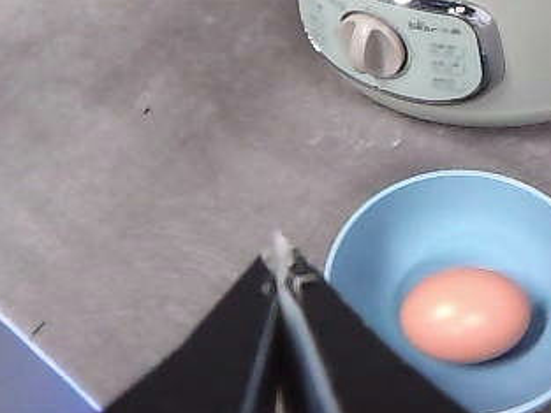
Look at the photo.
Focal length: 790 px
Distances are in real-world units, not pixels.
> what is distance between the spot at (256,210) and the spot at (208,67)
Roughly 12.7 centimetres in a straight line.
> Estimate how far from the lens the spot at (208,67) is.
About 54.2 centimetres from the camera.
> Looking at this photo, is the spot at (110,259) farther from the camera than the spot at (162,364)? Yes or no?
yes
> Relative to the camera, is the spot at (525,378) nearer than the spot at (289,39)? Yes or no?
yes
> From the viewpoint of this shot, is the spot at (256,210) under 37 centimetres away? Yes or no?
no
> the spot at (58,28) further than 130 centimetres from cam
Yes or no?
no
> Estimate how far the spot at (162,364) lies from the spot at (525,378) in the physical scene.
The distance is about 29.6 centimetres.
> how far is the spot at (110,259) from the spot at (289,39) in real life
~19.2 centimetres
